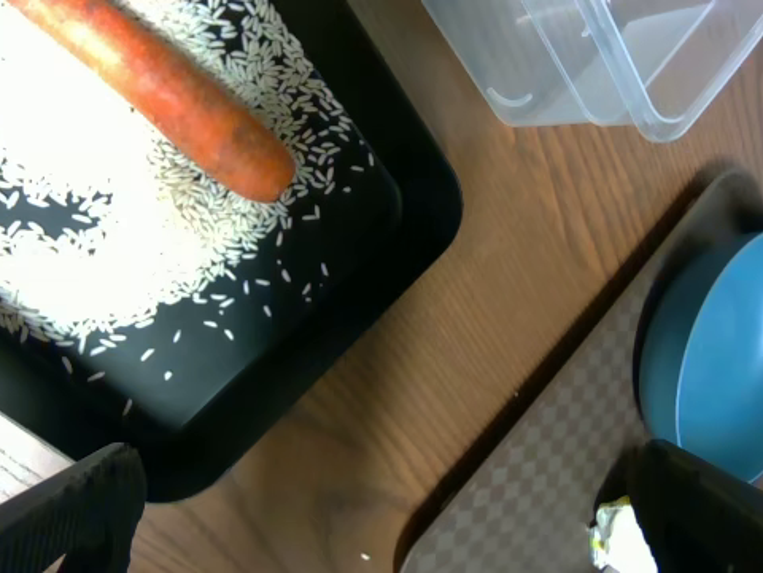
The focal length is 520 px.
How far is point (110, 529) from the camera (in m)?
0.084
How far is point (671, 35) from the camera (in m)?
0.258
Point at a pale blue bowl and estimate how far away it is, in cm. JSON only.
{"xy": [739, 325], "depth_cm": 42.4}
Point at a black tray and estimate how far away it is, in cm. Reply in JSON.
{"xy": [191, 440], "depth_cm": 22.5}
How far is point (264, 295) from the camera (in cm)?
23.9
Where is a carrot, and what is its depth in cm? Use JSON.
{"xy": [178, 96], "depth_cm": 18.5}
